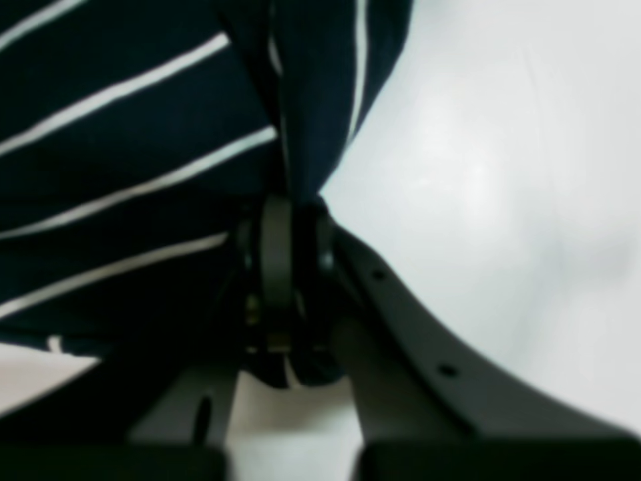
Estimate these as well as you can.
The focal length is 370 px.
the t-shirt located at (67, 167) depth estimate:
10.7 centimetres.
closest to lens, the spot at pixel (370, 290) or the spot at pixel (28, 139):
The spot at pixel (370, 290).
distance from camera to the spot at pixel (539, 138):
12.1 centimetres.
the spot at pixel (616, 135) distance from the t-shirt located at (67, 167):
17.3 centimetres.
